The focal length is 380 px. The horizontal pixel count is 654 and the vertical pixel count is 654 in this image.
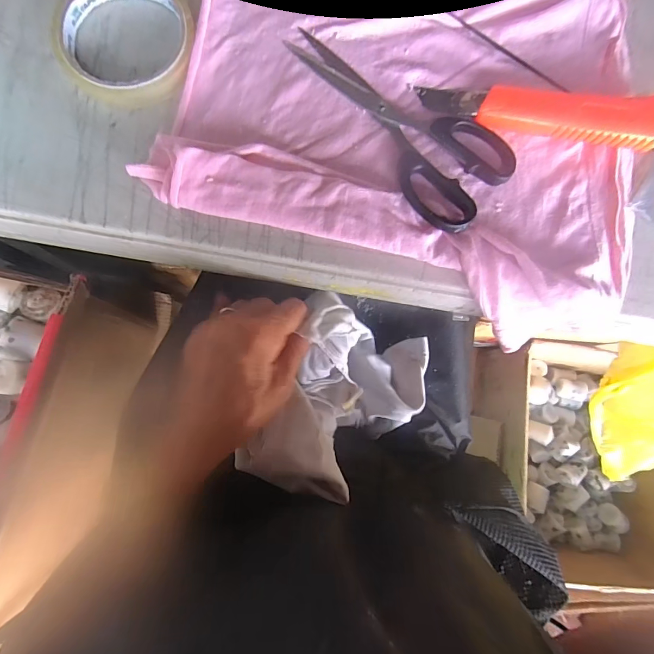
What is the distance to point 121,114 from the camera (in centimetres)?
24.7

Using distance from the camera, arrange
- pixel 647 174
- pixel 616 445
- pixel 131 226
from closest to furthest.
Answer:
pixel 131 226
pixel 647 174
pixel 616 445

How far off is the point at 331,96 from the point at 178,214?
0.128 metres

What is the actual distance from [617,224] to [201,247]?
280 mm

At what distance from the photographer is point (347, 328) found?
0.921ft

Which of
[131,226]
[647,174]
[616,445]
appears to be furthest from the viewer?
[616,445]

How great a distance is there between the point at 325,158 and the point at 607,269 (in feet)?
0.664

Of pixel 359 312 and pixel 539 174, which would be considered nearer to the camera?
pixel 539 174

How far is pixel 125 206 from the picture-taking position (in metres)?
0.241

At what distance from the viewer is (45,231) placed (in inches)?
9.78

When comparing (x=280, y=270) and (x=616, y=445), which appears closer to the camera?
(x=280, y=270)

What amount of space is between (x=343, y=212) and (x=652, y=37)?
1.029ft

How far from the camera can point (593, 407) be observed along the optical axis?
1.160ft

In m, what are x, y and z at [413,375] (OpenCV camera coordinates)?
(0.085, 0.048, 0.372)

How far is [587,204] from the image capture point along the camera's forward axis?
10.14 inches

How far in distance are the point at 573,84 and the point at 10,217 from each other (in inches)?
15.57

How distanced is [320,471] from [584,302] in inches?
8.35

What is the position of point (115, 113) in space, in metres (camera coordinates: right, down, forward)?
(-0.138, -0.140, 0.247)

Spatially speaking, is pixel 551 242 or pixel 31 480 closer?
pixel 551 242

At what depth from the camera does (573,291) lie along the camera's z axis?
9.20 inches

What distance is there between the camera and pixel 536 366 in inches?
28.05

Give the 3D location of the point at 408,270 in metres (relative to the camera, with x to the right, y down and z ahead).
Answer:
(0.054, -0.037, 0.250)

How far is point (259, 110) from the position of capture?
0.822 feet
